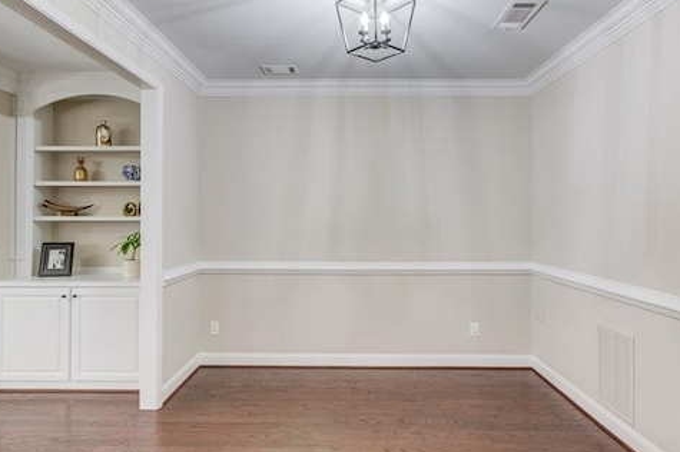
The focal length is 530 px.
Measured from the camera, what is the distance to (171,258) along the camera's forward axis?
405cm

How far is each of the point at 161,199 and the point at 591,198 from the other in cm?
301

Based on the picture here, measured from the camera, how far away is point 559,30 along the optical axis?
136 inches

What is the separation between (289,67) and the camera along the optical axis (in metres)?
4.27

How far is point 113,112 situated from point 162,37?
1482 mm

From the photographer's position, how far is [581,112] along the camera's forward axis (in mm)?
3719

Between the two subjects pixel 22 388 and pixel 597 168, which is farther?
pixel 22 388

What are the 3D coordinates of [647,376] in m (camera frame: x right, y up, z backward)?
(1.71, -0.84, -2.94)

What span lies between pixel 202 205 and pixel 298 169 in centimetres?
93

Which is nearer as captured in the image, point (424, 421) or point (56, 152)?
point (424, 421)

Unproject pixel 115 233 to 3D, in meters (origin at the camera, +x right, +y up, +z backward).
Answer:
(-2.00, -0.07, -4.73)

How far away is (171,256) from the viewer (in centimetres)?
405

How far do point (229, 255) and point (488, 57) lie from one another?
9.10 ft

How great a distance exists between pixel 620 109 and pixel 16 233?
472cm

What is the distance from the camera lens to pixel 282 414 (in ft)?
12.0

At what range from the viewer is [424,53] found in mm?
3918

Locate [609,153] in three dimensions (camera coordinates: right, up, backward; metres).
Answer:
(1.71, 0.46, -3.33)

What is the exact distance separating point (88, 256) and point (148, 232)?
1317mm

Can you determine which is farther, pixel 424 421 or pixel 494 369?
pixel 494 369

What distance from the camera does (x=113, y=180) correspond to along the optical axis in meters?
4.76

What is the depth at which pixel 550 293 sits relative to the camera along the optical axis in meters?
4.34
